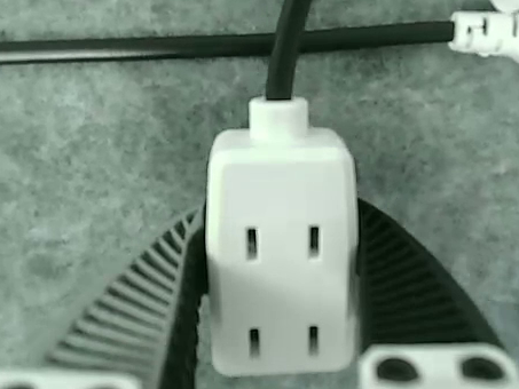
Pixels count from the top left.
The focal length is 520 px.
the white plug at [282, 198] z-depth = 10 centimeters
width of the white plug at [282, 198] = 3 centimeters
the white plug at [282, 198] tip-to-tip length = 6 centimeters
